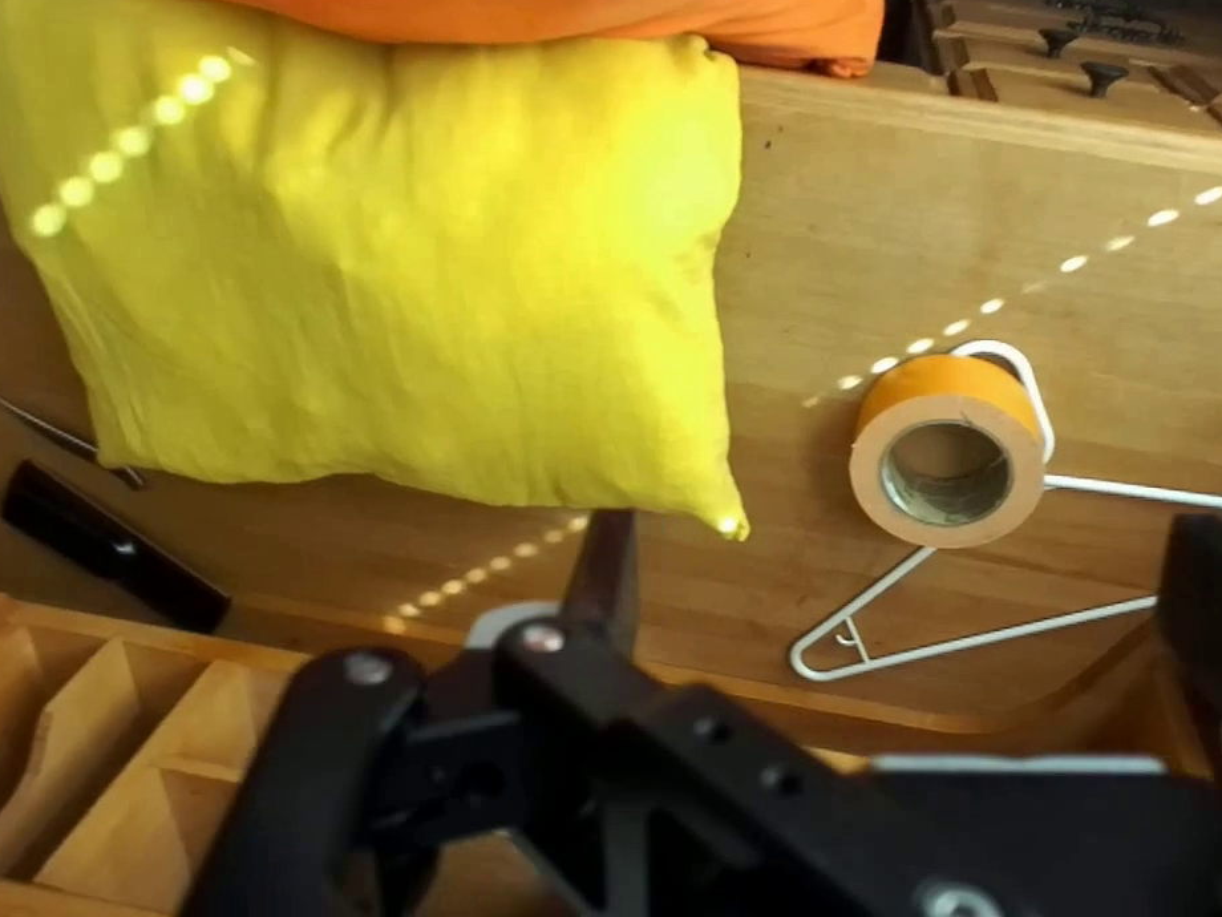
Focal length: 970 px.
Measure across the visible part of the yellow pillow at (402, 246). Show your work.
Physical size ≈ 38.7 cm
Endpoints: (4, 204), (711, 279)
Size in the image = √((711 - 4)² + (279 - 204)²) = 711 px
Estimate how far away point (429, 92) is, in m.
0.48
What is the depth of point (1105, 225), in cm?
56.3
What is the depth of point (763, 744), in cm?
9.0
